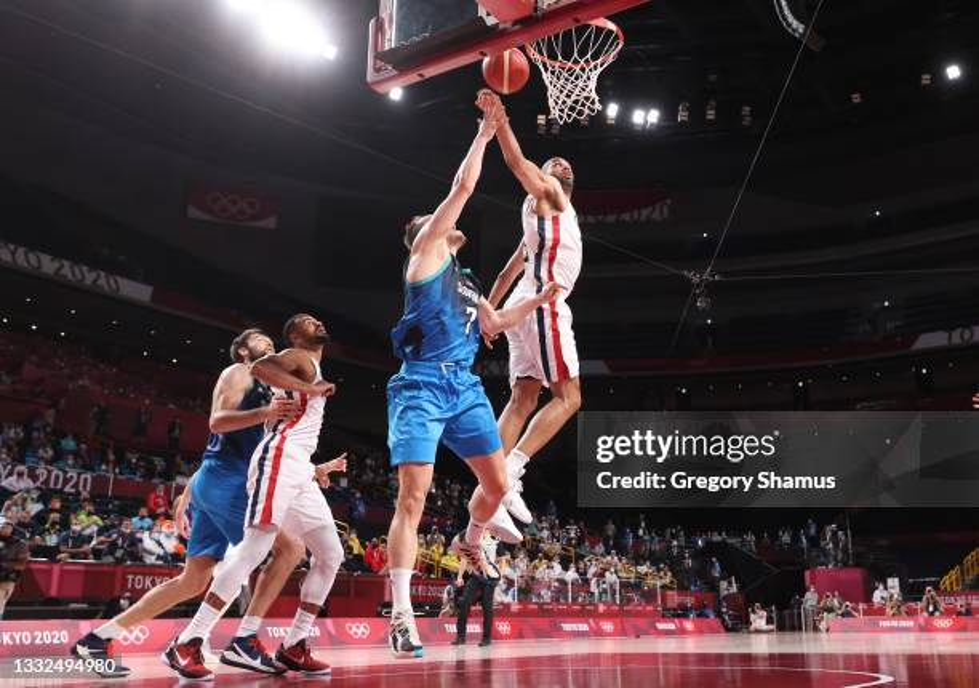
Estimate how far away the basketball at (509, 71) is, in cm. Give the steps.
Edges: (482, 71), (530, 71)
Real size ≈ 31.2 cm
Size in the image = 530 - 482 = 48 px
Focal length ≈ 920 px
Distance from the camera = focal length × real size / size in the image = 920 × 31.2 / 48 = 598.0 cm
